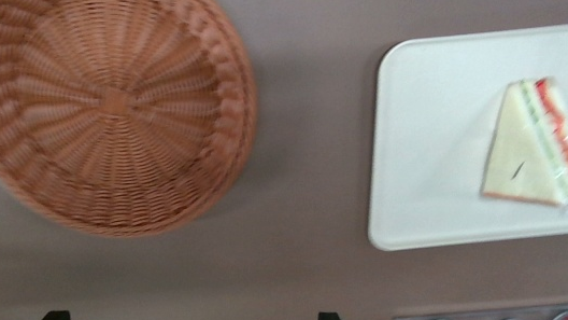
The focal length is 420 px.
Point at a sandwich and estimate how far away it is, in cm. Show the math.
Location: (527, 141)
Endpoints: (525, 79), (525, 200)
Span in the image = 200 - 79 = 121 px
True span ~ 13.8 cm
Depth = focal length * true span / span in the image = 420 * 13.8 / 121 = 47.9 cm
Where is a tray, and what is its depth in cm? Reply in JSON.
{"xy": [430, 136], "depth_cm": 49.6}
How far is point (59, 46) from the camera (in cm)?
42.9
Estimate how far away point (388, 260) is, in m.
0.571
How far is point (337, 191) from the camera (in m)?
0.524
